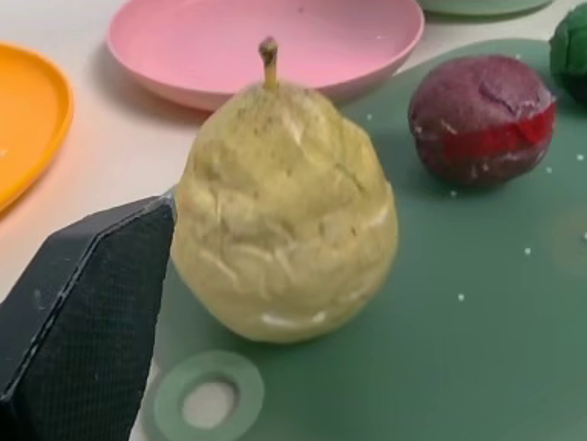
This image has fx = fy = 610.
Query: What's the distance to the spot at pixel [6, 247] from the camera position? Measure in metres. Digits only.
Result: 0.258
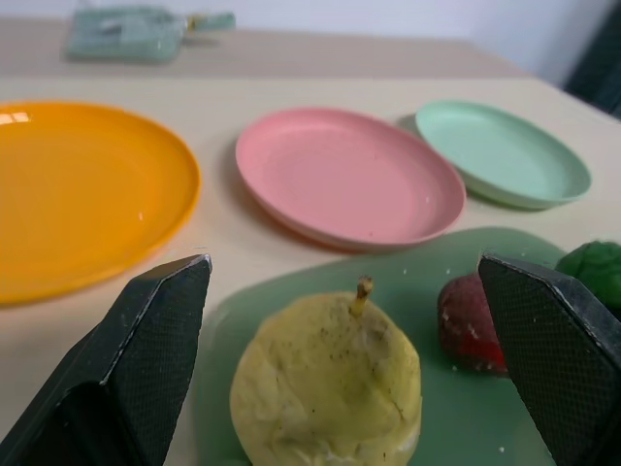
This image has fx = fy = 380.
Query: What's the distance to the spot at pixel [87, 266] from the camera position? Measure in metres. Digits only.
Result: 0.217
